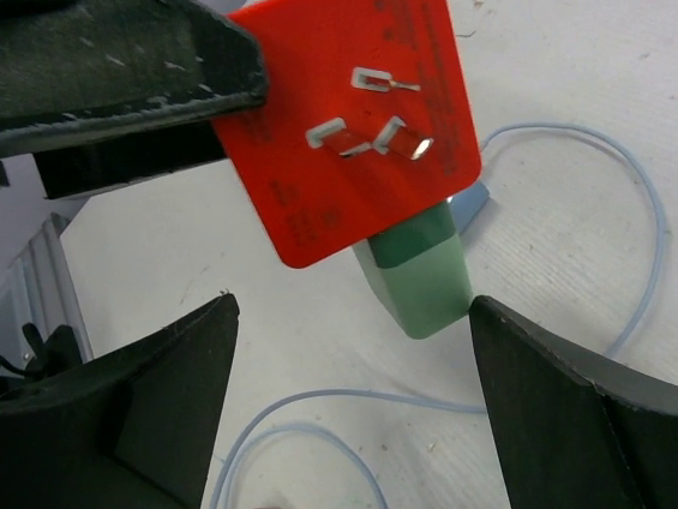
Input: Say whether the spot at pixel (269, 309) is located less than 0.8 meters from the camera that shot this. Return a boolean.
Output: true
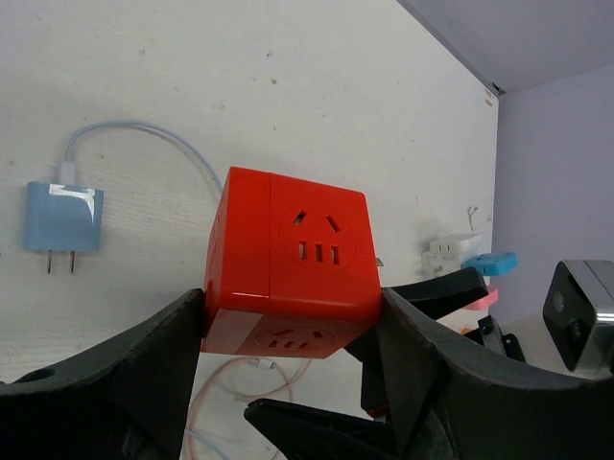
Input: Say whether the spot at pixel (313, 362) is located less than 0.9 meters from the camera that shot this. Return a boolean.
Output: true
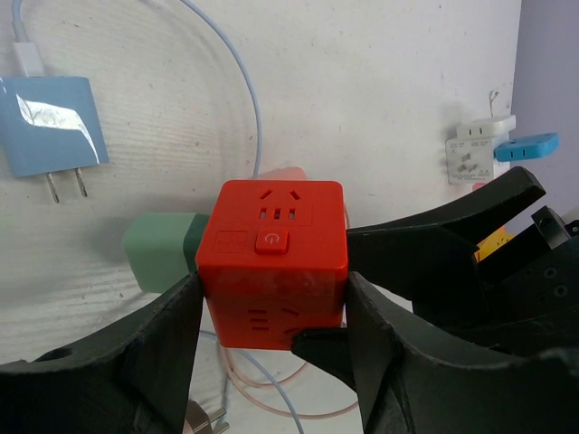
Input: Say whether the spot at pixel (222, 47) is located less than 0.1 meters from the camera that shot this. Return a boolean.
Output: false
